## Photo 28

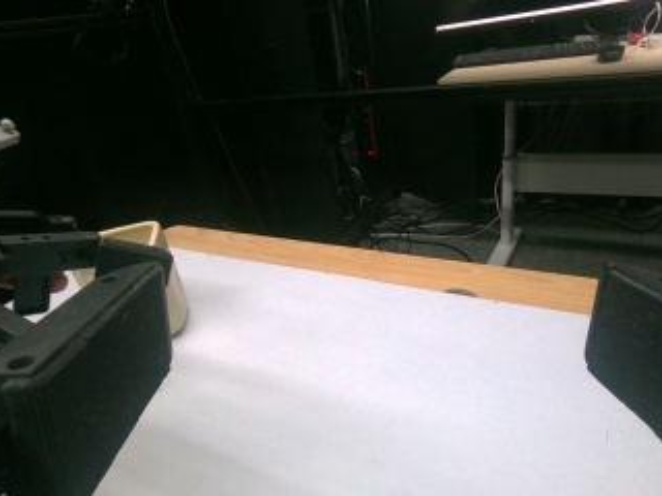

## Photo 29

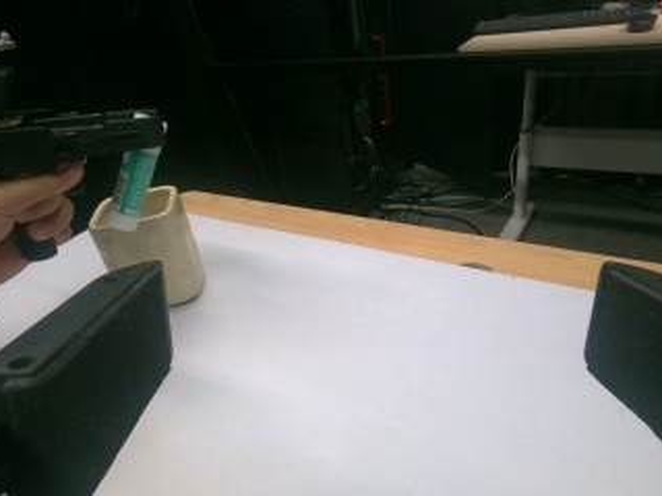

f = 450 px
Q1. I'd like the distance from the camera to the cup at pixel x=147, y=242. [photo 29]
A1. Somewhere near 0.43m.

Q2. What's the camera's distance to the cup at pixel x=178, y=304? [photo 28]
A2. About 0.47m.

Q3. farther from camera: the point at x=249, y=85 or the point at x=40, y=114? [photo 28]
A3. I'd go with the point at x=249, y=85.

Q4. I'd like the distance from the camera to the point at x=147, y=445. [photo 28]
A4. 0.35m from the camera.

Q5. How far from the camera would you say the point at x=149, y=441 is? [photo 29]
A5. Approximately 0.33m.

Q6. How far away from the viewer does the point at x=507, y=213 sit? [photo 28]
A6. About 1.70m.

